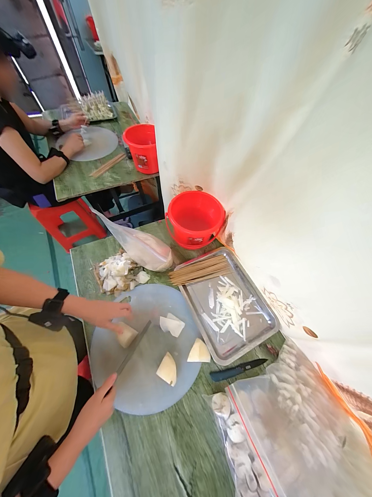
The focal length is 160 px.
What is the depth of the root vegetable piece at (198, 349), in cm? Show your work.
Edge pixels: (198, 338), (198, 362)
Actual size across the view ~ 7.3 cm
Size in the image = 362 - 338 = 24 px
Distance = focal length * actual size / size in the image = 160 * 7.3 / 24 = 48.7 cm
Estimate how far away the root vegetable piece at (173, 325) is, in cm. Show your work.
Edge pixels: (159, 317), (181, 331)
Actual size across the view ~ 8.8 cm
Size in the image = sqrt((181 - 159)**2 + (331 - 317)**2) = 26 px
Distance = focal length * actual size / size in the image = 160 * 8.8 / 26 = 54.2 cm
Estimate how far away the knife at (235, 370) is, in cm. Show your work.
Edge pixels: (210, 377), (267, 361)
Actual size across the view ~ 18.1 cm
Size in the image = sqrt((267 - 210)**2 + (377 - 361)**2) = 59 px
Distance = focal length * actual size / size in the image = 160 * 18.1 / 59 = 49.1 cm
